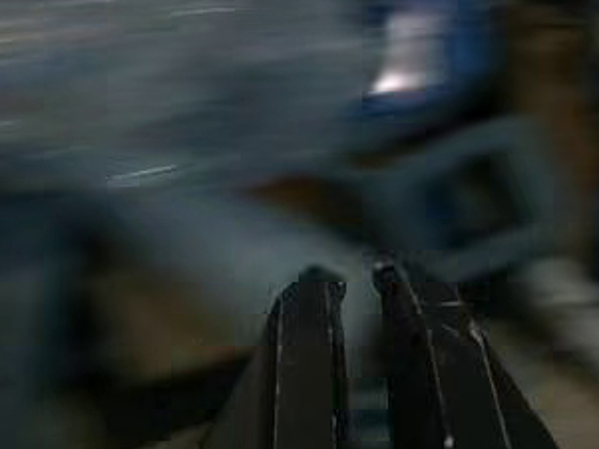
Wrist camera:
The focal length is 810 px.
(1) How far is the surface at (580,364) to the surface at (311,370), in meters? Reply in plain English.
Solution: About 0.206 meters, straight-line.
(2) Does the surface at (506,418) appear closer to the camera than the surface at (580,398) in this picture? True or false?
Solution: true
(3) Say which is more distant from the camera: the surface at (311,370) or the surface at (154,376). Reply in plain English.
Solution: The surface at (154,376) is the more distant one.
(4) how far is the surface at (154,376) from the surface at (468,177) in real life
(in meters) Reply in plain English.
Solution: Straight line: 0.117 meters.
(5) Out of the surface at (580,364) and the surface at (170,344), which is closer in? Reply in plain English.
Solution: Should be the surface at (170,344).
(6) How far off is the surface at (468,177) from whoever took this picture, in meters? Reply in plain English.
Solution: Its depth is about 0.263 meters.
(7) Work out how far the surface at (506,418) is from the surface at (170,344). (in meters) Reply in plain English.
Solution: 0.156 meters
